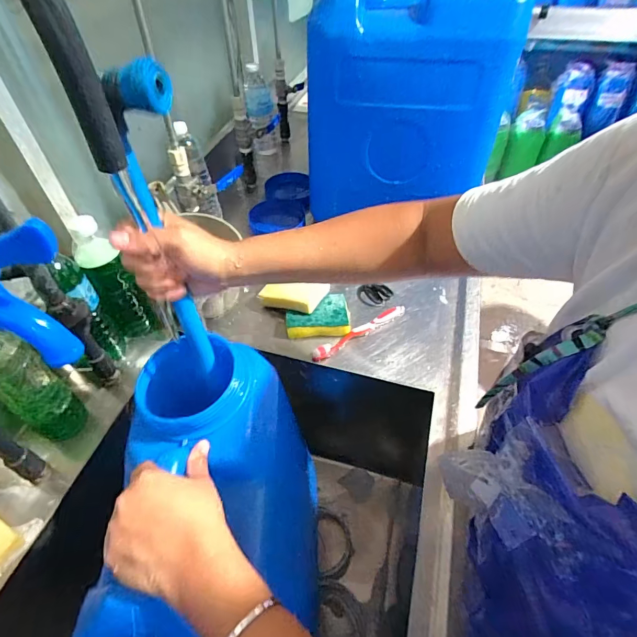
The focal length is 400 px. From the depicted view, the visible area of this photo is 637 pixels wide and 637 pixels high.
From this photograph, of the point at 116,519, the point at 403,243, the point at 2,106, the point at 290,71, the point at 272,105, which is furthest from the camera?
the point at 290,71

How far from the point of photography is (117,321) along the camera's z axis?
23.61 inches

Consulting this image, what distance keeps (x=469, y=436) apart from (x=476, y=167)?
0.468 meters

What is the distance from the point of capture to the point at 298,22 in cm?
127.7

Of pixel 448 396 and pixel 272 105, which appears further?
pixel 272 105

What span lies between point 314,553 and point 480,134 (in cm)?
79.0

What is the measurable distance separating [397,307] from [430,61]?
37.2 cm

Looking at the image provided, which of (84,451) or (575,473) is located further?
(84,451)

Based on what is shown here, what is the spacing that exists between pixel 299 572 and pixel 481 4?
36.57 inches

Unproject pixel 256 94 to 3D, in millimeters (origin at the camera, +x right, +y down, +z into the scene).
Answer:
(-148, -530, 937)

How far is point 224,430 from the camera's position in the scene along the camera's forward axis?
408mm

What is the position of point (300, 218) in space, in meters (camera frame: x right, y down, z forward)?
(-0.038, -0.215, 0.854)

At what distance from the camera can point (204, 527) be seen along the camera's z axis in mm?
299

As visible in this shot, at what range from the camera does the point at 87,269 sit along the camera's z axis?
53.4 centimetres

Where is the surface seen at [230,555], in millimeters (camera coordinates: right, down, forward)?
(-63, 171, 285)

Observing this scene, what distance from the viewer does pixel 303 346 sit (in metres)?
0.633

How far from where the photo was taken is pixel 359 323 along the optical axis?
68.8 cm

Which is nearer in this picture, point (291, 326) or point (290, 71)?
point (291, 326)

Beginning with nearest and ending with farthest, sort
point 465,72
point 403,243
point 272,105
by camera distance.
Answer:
1. point 403,243
2. point 465,72
3. point 272,105

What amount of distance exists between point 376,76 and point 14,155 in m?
0.536

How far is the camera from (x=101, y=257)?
53.3 cm

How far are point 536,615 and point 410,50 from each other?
2.182ft

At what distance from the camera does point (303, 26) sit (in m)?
1.310
